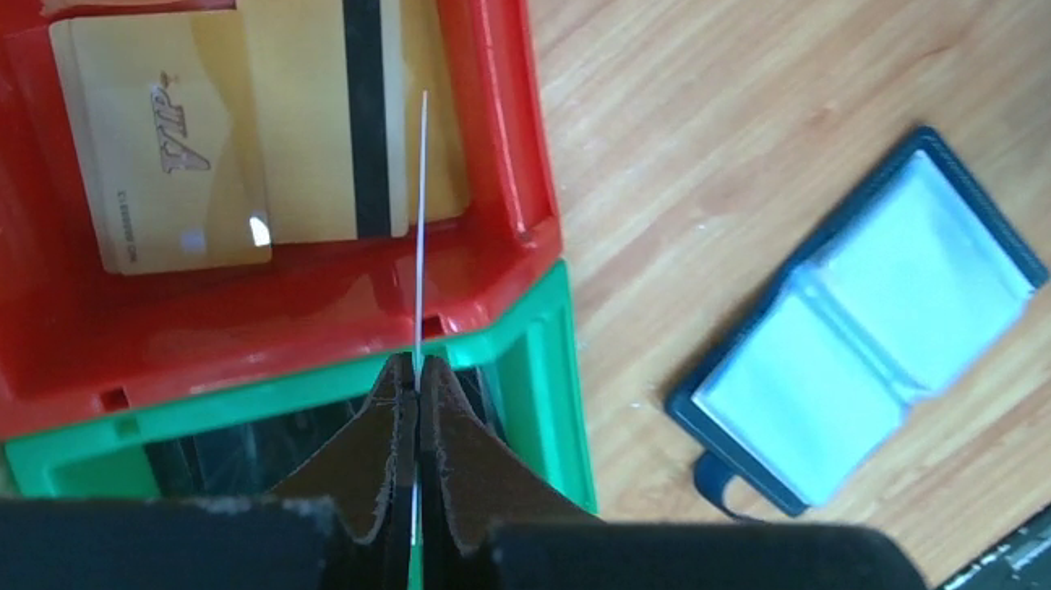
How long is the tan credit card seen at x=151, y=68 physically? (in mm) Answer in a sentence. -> End to end, the tan credit card seen at x=151, y=68 spans about 85 millimetres.
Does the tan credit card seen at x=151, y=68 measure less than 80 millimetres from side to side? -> yes
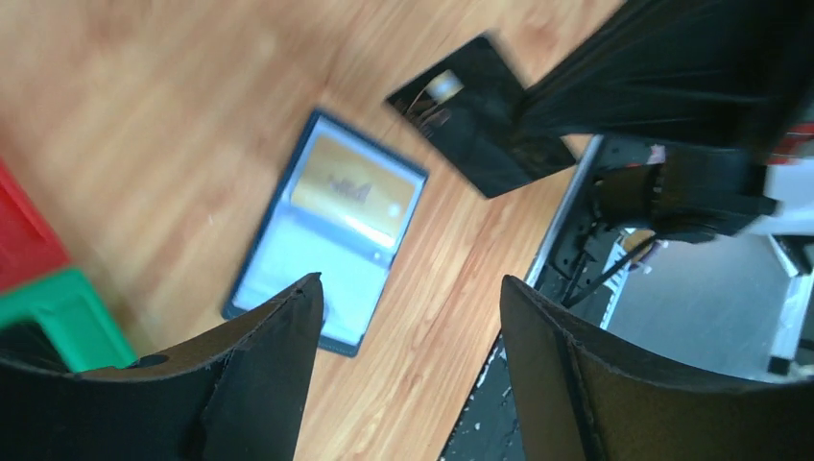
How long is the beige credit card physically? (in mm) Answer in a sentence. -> End to end, the beige credit card spans about 84 millimetres.
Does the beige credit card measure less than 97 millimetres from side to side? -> yes
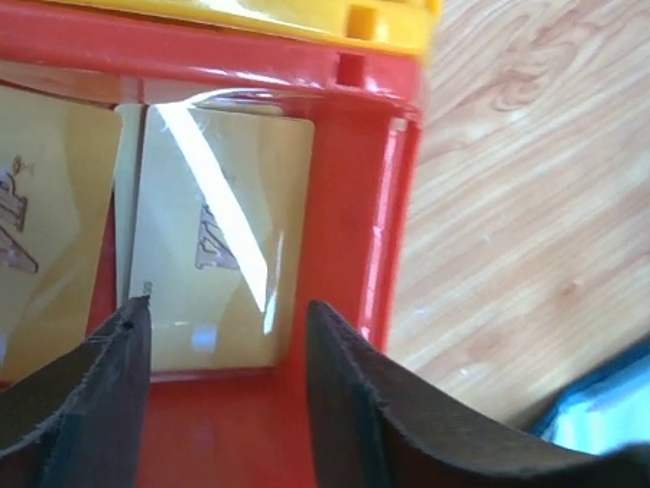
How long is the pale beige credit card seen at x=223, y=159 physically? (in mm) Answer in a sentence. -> End to end, the pale beige credit card seen at x=223, y=159 spans about 87 millimetres.
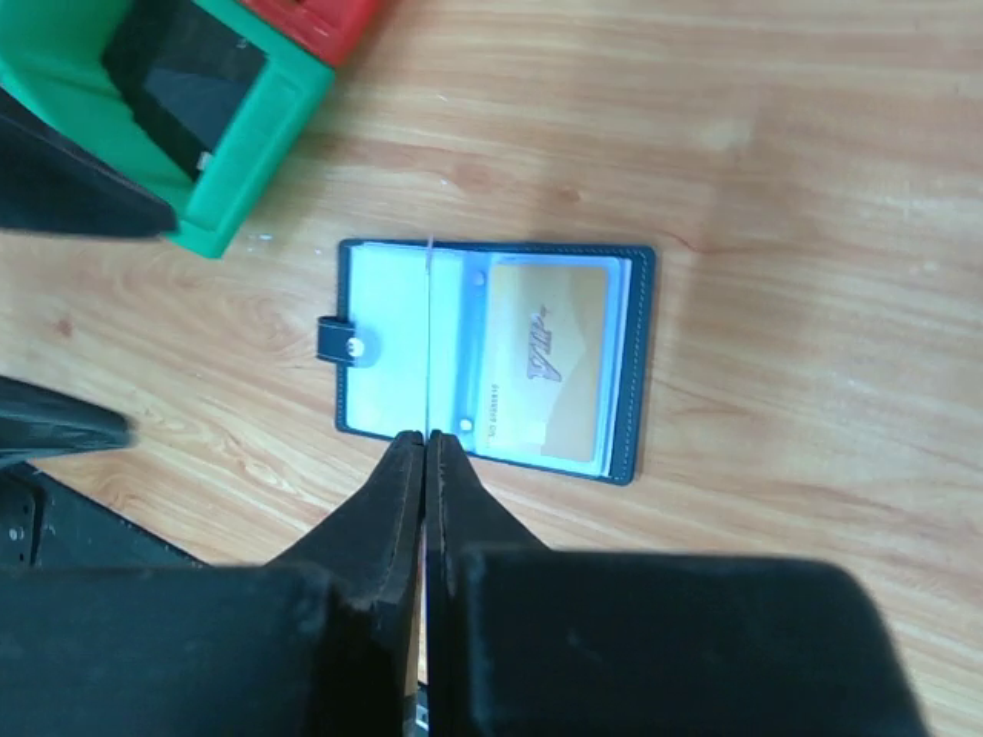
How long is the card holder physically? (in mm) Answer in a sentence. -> End to end, the card holder spans about 161 millimetres.
